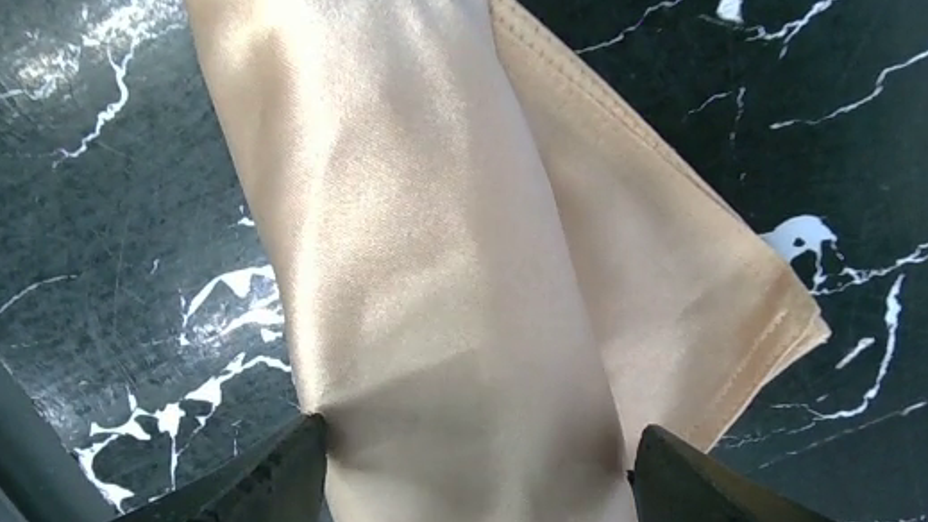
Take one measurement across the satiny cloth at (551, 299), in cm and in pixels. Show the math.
True size ≈ 10.9 cm
Opposite edges: (296, 375), (759, 238)
Size in the image = √((759 − 296)² + (375 − 238)²) = 483 px
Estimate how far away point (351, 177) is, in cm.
13.3
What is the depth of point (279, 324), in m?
0.176
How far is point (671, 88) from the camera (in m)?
0.157
